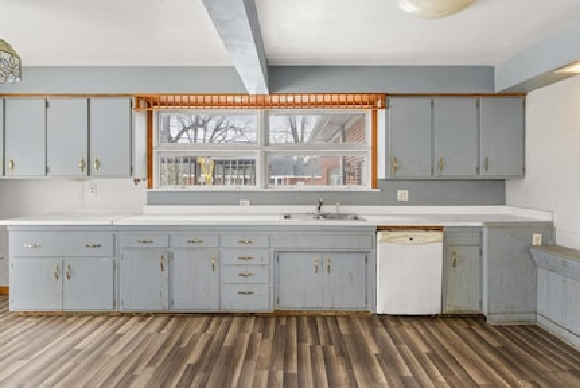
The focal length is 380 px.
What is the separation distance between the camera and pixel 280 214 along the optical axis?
3.98 metres

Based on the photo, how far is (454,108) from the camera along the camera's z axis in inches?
150

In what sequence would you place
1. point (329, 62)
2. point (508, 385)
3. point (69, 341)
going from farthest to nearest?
point (329, 62), point (69, 341), point (508, 385)

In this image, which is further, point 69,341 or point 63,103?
point 63,103

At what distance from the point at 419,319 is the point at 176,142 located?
3.04 metres

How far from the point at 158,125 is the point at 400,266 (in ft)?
9.52

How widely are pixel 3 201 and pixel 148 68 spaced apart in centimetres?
224

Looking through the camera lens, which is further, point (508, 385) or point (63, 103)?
point (63, 103)

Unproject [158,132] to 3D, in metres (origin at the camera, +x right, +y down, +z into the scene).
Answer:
(-1.44, -0.68, 4.10)

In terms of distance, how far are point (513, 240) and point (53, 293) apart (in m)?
4.28

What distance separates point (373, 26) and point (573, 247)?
8.19ft

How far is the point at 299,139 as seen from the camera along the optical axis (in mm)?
4142

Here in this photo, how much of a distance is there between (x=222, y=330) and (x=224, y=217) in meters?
1.10

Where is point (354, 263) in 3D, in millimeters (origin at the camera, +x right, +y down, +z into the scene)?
(606, 641, 3549)

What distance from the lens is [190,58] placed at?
3.54 metres

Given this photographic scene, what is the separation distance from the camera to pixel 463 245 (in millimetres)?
3547

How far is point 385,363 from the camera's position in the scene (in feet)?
8.90

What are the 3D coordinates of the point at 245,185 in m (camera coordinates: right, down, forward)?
(-0.49, -0.10, 4.16)

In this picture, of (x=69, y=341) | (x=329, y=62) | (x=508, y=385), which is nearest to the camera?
(x=508, y=385)

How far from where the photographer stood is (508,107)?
3.79 m

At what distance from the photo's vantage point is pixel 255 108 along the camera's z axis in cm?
396

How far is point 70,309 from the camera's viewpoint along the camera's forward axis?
3.57m
